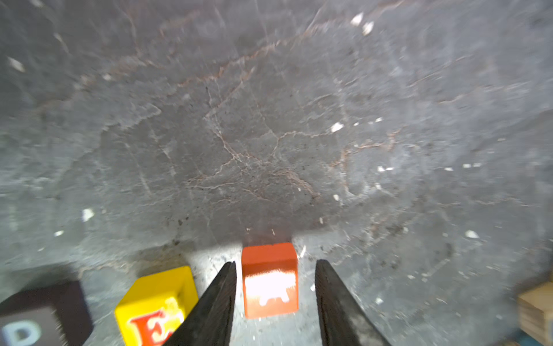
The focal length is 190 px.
* **the orange block @ (270, 278) span across:** 0.029 m
